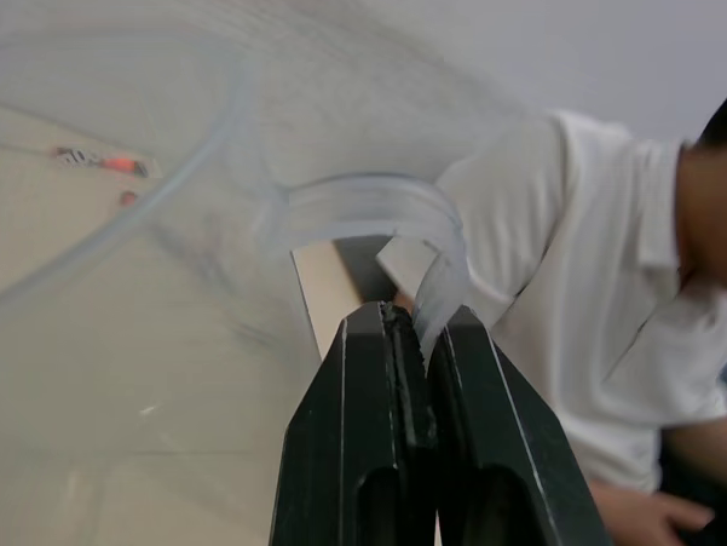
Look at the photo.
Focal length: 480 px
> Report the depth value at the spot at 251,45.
around 51.2 cm
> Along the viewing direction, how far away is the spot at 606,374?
around 58.3 cm
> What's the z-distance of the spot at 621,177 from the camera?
around 50.2 cm
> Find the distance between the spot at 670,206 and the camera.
around 48.8 cm
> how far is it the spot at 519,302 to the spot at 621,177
around 17.3 cm
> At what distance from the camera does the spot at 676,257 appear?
around 49.6 cm
